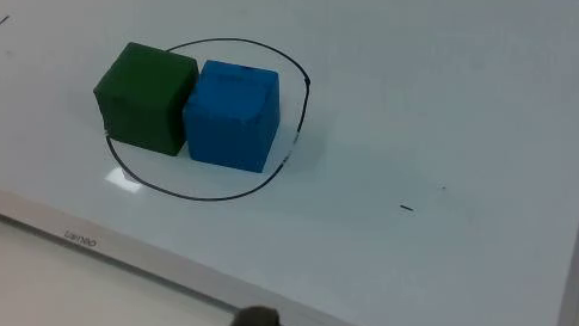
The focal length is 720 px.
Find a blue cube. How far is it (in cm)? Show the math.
Pixel: (232, 114)
Endpoints: (223, 165), (240, 66)
Apparent size = sqrt((240 - 223)^2 + (165 - 66)^2) = 100 px
Real size: about 6.7 cm
Depth = focal length * real size / apparent size = 720 * 6.7 / 100 = 48.2 cm
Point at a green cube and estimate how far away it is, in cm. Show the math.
Pixel: (141, 93)
Endpoints: (131, 144), (156, 49)
Apparent size = sqrt((156 - 131)^2 + (144 - 49)^2) = 98 px
Real size: about 6.6 cm
Depth = focal length * real size / apparent size = 720 * 6.6 / 98 = 48.5 cm
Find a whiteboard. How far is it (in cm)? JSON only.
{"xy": [420, 227], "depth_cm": 46.4}
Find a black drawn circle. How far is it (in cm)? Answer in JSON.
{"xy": [210, 40], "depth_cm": 57.9}
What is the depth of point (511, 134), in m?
0.52
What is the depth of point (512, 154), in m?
0.51
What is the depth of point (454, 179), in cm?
49.0
